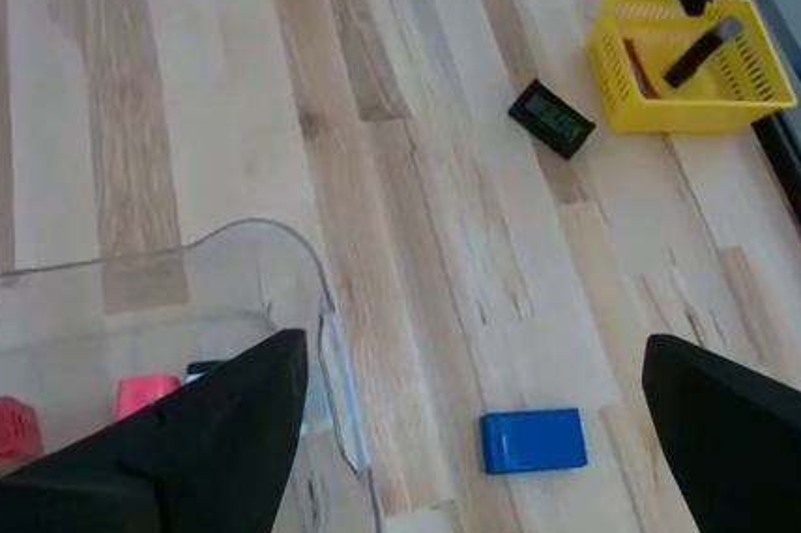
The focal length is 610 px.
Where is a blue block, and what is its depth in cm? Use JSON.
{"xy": [530, 440], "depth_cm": 36.8}
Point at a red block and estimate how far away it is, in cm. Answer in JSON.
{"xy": [131, 389], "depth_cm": 30.7}
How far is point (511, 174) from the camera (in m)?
0.459
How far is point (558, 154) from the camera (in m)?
0.478
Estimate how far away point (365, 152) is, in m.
0.434
